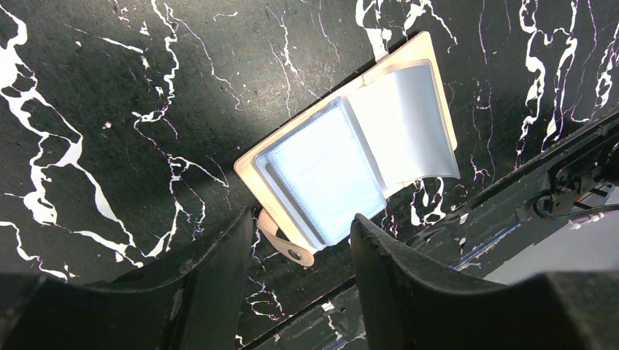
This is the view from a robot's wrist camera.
Prompt: Along the approach direction, how far must the gripper still advance to reach the tan holder near x=295, y=253 (cm)?
Response: 1.7 centimeters

